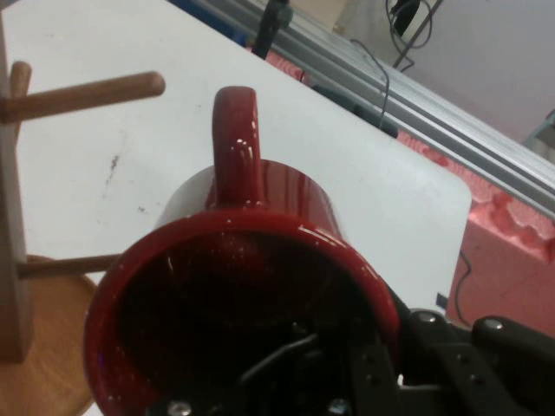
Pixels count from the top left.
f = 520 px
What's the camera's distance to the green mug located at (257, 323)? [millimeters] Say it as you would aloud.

No green mug visible.

Please tell me the depth of the spot at (419, 192) as seen from the camera. [millimeters] Say it as you would aloud.

Six hundred seventy-one millimetres.

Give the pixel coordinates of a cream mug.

No cream mug in view.

